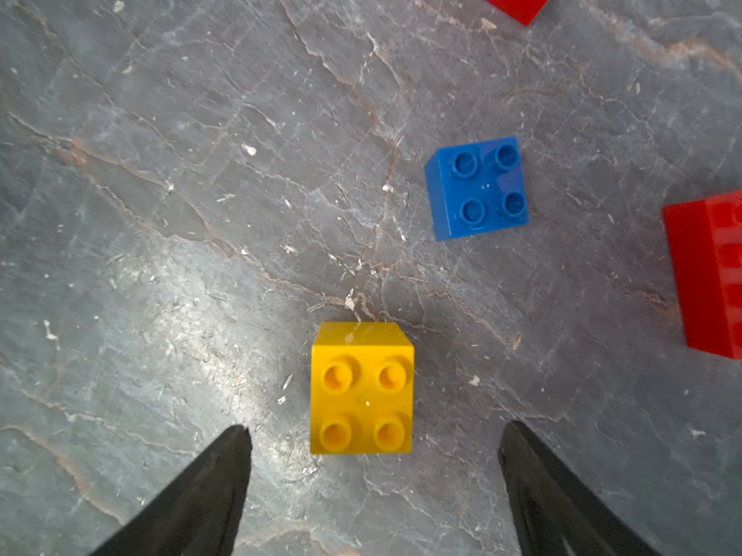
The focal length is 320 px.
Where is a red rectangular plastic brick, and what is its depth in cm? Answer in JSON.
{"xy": [730, 245], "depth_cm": 12.8}
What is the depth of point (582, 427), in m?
0.146
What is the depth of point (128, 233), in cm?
12.5
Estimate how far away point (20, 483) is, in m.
0.125
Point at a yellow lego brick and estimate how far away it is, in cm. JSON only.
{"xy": [361, 374], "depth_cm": 9.8}
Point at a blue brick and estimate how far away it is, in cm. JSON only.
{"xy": [474, 174], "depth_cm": 11.8}
